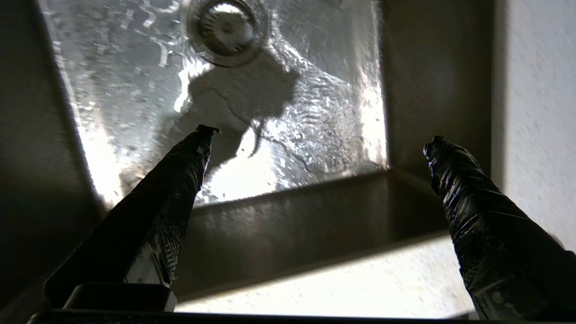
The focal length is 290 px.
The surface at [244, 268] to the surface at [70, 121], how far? Approximately 0.300 m
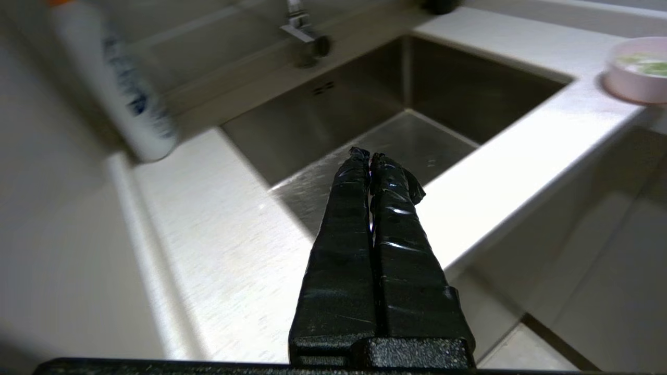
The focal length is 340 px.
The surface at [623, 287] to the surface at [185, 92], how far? Approximately 0.953 m
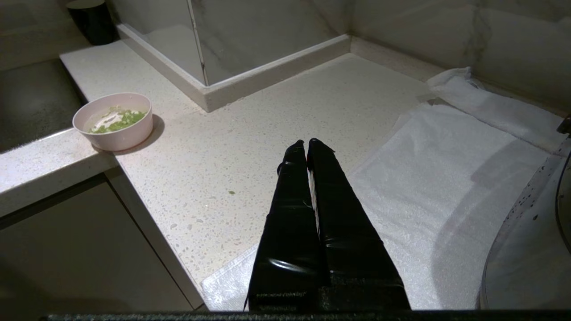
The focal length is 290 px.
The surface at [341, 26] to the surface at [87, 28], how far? Approximately 0.611 m
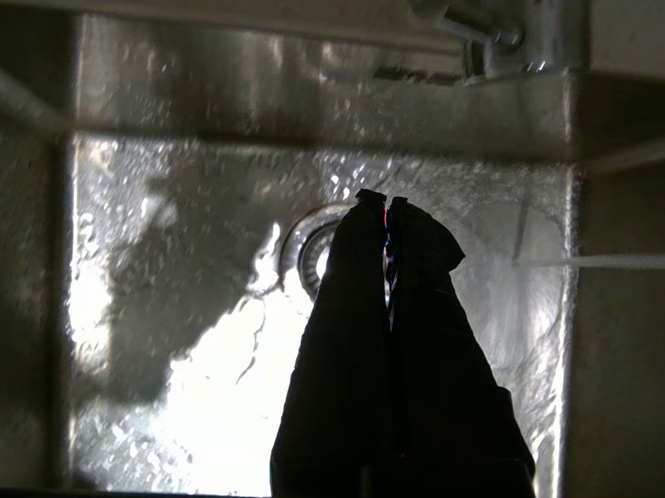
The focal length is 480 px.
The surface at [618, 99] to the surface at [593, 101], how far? Approximately 0.015 m
